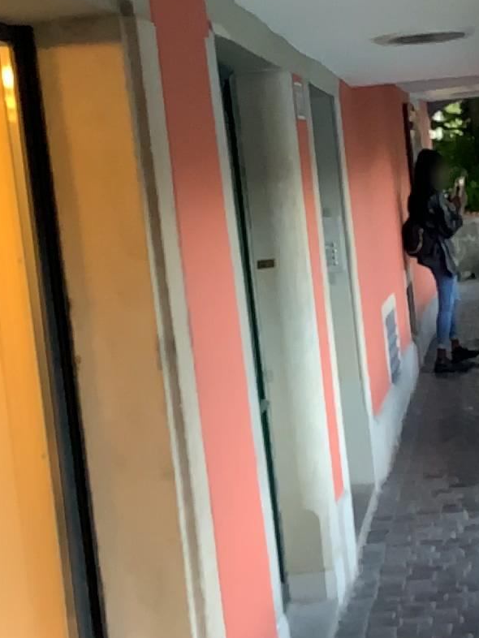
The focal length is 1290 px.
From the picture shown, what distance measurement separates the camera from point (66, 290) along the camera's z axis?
266cm

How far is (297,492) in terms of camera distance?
4.57m

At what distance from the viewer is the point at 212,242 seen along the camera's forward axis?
10.0 feet

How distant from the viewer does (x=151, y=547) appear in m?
2.73

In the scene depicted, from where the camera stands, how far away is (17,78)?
264 centimetres

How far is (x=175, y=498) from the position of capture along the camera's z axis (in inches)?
108
